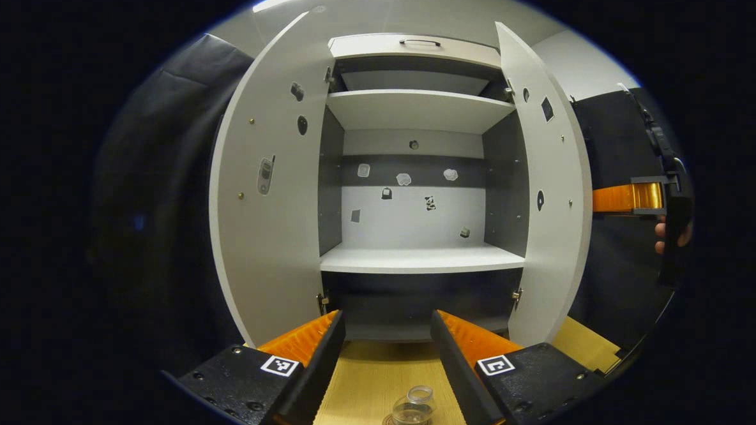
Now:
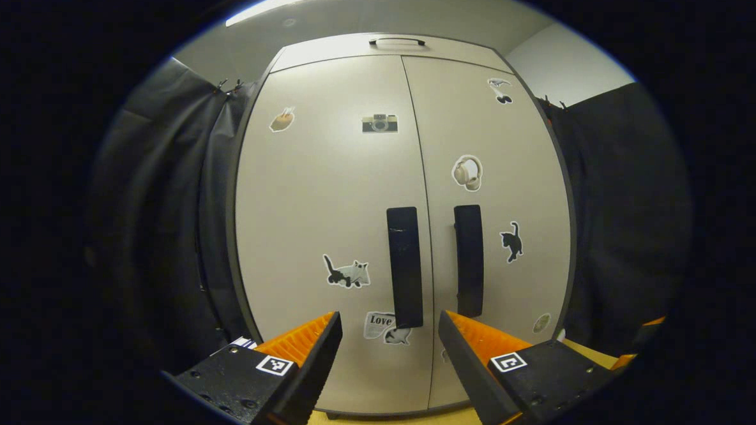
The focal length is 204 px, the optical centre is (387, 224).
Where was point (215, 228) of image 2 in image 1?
hidden
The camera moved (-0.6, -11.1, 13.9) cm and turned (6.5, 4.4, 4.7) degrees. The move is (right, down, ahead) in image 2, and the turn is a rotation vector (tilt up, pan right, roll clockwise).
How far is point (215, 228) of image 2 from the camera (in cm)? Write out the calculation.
In image 1: hidden, so can't triangulate
Depth by eye ~ 47.7 cm
